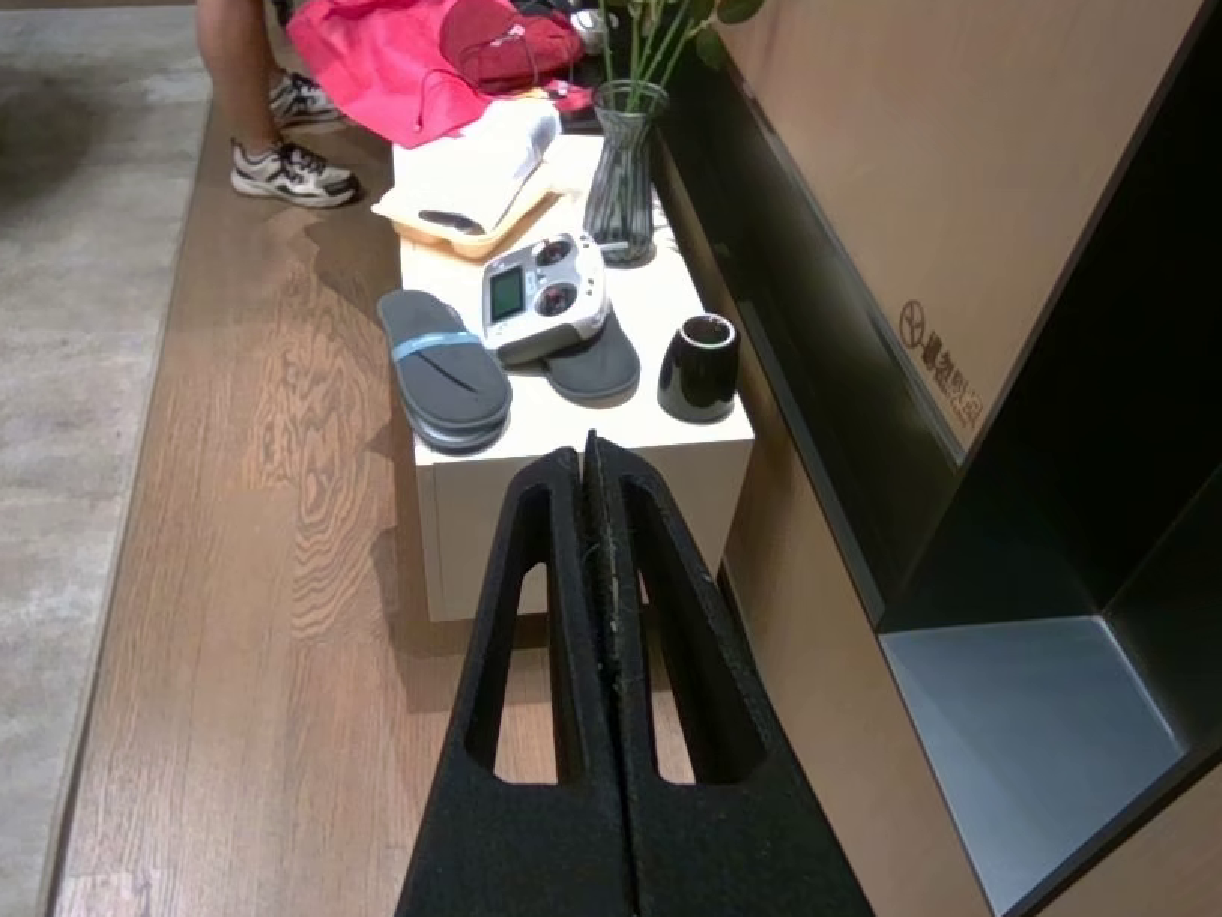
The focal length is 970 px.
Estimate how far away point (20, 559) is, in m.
1.445
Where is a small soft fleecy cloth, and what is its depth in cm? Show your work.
Location: (451, 382)
Edges: (395, 383), (487, 353)
Apparent size = √((487 - 395)² + (383 - 353)²) = 97 px
True size ≈ 11.2 cm
Distance from the camera = focal length × true size / apparent size = 970 × 11.2 / 97 = 112.0 cm
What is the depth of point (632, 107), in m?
1.199
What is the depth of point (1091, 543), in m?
0.879
